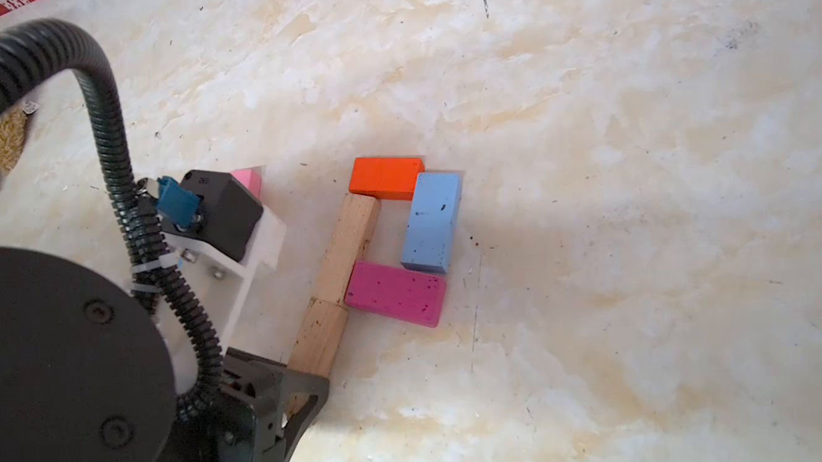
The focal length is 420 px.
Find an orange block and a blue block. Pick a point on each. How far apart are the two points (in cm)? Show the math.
Orange block: pixel (382, 176), depth ≈ 29.3 cm
Blue block: pixel (436, 191), depth ≈ 27.3 cm
Offset in the image plane ≈ 3.7 cm
Depth offset = 29.3 - 27.3 = 2.0 cm
Distance = sqrt(offset in the image plane^2 + depth offset^2) = sqrt(3.7^2 + 2.0^2) = 4.2 cm
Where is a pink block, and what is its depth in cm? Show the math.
Position in the image: (390, 291)
Edge pixels: (350, 281), (442, 303)
Apparent size = sqrt((442 - 350)^2 + (303 - 281)^2) = 95 px
Physical size ≈ 6.2 cm
Depth = focal length * physical size / apparent size = 420 * 6.2 / 95 = 27.4 cm
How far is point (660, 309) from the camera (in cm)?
22.1
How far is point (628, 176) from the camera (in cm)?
24.6
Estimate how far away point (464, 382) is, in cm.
24.6
